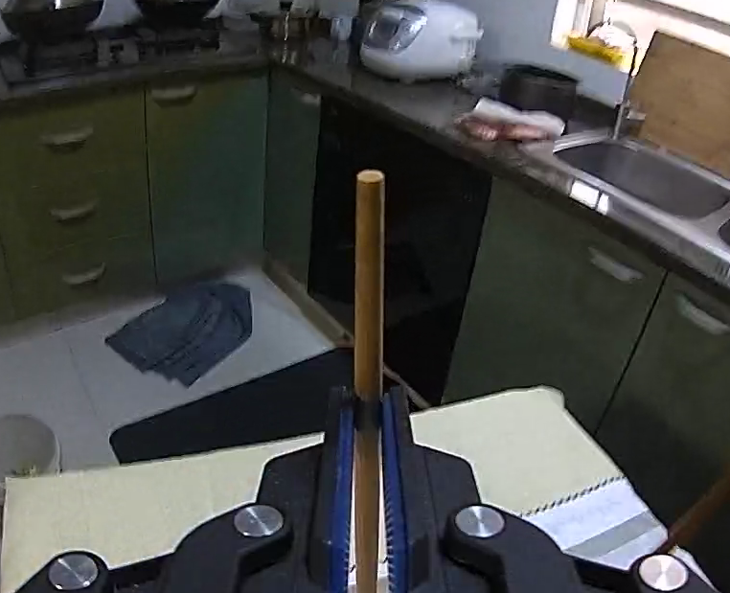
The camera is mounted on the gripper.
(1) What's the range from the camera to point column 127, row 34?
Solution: 1669mm
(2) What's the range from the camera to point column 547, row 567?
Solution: 70mm
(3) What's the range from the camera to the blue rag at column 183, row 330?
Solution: 1795mm
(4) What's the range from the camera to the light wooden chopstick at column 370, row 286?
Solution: 113mm
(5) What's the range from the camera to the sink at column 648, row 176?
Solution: 1146mm
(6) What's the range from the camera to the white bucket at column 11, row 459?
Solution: 1070mm
